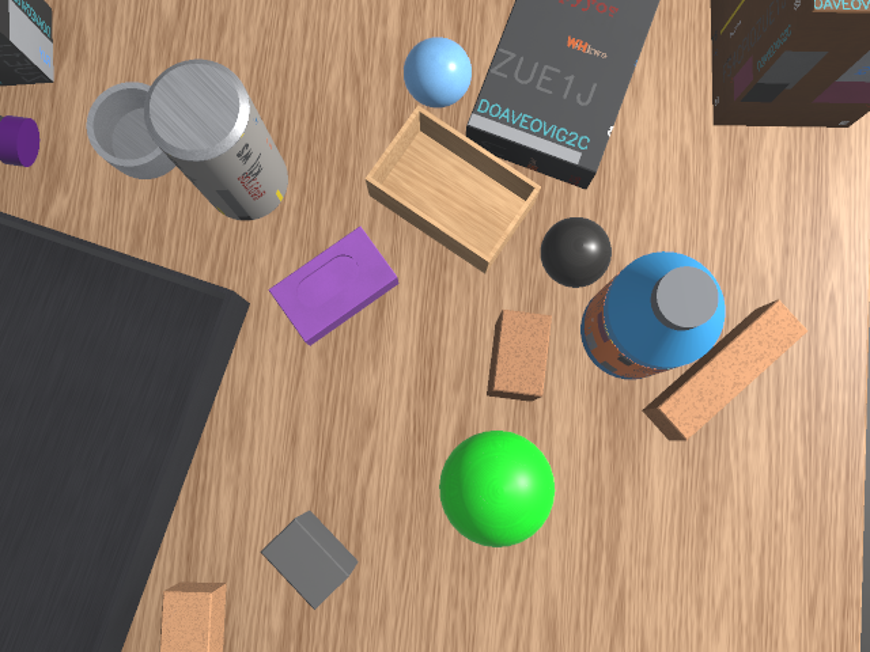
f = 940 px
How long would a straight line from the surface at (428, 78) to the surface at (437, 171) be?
60 mm.
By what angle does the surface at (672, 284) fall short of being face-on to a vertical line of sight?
0 deg.
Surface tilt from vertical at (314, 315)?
90 deg.
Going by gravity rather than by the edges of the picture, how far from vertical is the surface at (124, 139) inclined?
90 deg.
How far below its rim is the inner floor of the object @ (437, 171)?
36 mm.
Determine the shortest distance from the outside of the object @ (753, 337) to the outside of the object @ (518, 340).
69 mm.
